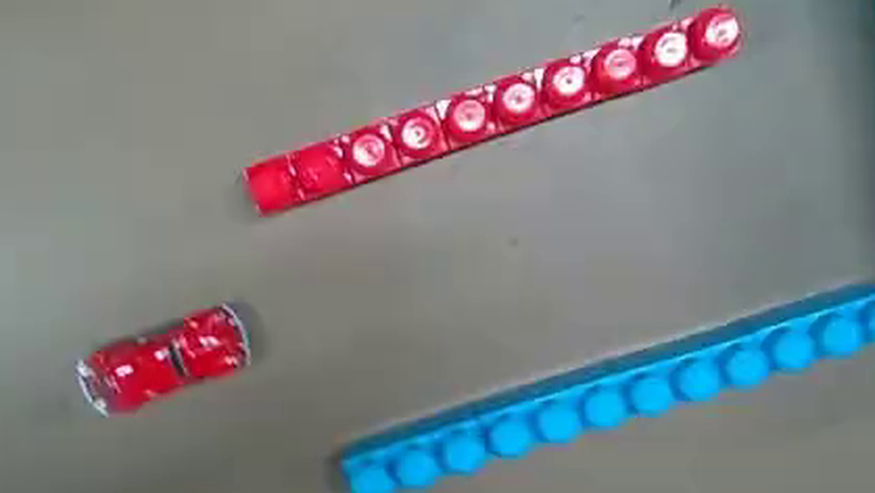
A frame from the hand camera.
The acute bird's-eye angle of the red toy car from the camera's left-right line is 20 deg.
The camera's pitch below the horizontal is 84 deg.
